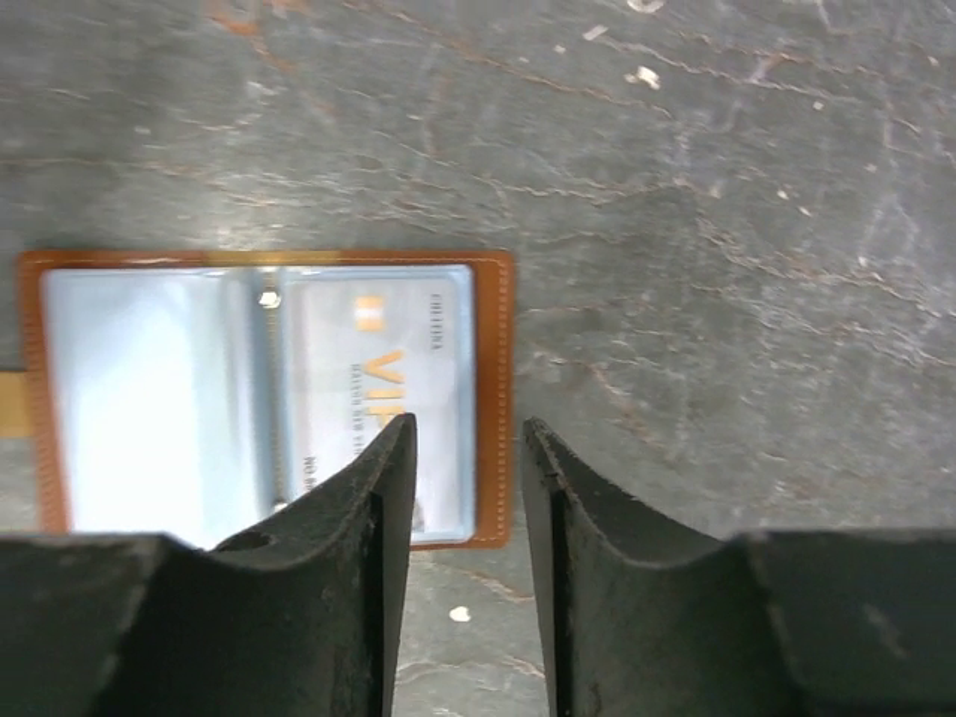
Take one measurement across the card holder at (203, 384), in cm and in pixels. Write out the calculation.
True size ~ 15.8 cm
Edge pixels: (29, 399), (510, 399)
Apparent size = 510 - 29 = 481 px
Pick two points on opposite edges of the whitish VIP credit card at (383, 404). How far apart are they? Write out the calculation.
True size ~ 6.1 cm
Edge pixels: (289, 404), (474, 404)
Apparent size = 474 - 289 = 185 px
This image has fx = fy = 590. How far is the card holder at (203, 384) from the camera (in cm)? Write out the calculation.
Depth = focal length * true size / apparent size = 590 * 15.8 / 481 = 19.4 cm
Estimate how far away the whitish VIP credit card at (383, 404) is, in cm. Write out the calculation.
Depth = focal length * true size / apparent size = 590 * 6.1 / 185 = 19.5 cm
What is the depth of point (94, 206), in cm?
18.7
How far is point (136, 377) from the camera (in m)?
0.19
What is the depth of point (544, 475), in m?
0.10
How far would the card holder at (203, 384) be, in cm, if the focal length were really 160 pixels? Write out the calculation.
Depth = focal length * true size / apparent size = 160 * 15.8 / 481 = 5.3 cm
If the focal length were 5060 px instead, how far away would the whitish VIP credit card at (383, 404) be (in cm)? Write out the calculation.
Depth = focal length * true size / apparent size = 5060 * 6.1 / 185 = 166.8 cm
